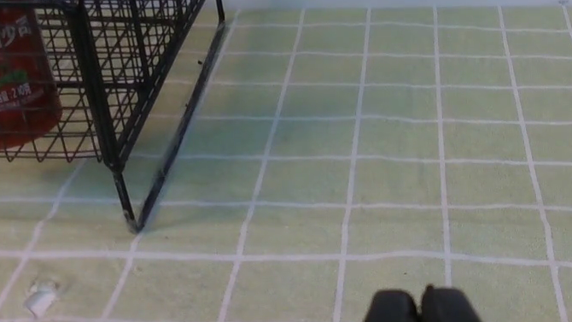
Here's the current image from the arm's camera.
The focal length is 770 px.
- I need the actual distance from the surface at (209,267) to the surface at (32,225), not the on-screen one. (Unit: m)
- A straight line from the surface at (209,267) to the surface at (32,225) would be 0.094 metres long.
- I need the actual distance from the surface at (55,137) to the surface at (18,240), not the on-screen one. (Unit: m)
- A straight line from the surface at (55,137) to the surface at (18,240) would be 0.078 metres long.
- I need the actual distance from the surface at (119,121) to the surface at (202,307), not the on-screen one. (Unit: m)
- A straight line from the surface at (119,121) to the surface at (202,307) would be 0.143 metres long.
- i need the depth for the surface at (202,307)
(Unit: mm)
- The surface at (202,307) has a depth from the camera of 337 millimetres.
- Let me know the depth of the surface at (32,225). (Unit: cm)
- Relative to the camera, the surface at (32,225) sits at a depth of 38.8 centimetres.
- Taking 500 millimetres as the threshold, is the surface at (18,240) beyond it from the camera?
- Nope
